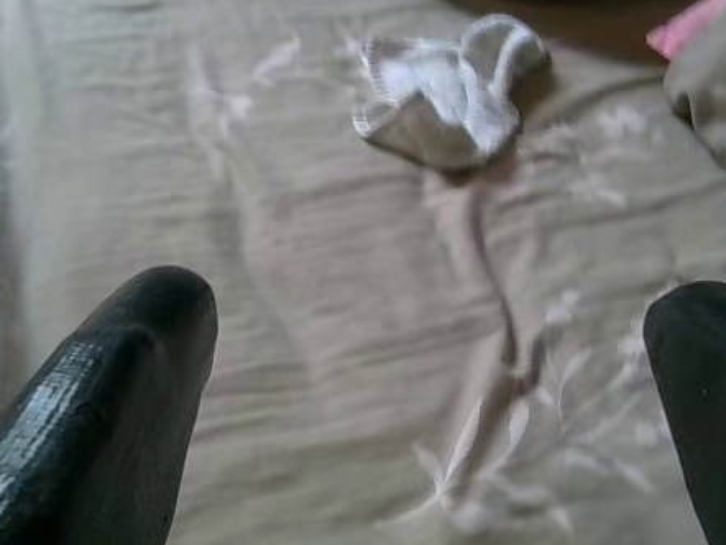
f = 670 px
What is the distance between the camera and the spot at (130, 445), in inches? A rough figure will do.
3 in

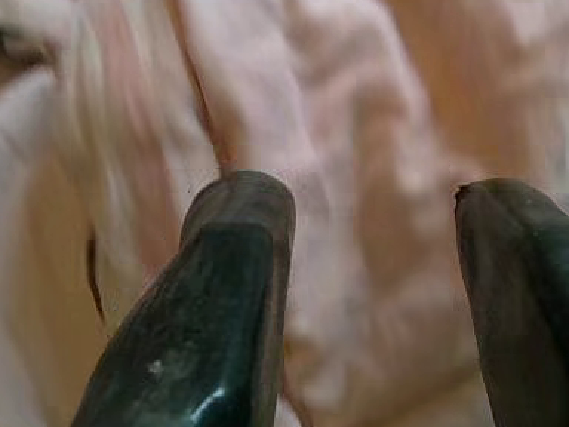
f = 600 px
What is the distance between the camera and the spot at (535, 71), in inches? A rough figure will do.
6 in

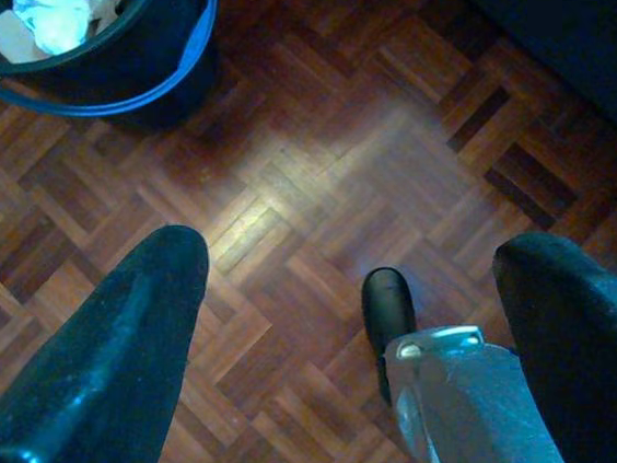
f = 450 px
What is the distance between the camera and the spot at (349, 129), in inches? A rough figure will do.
27 in

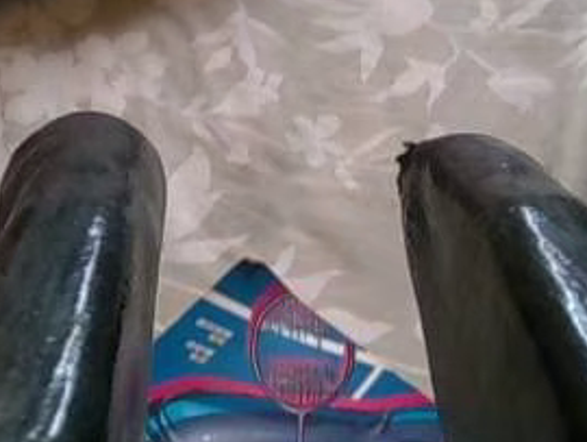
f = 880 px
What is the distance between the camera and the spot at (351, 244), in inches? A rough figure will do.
16 in

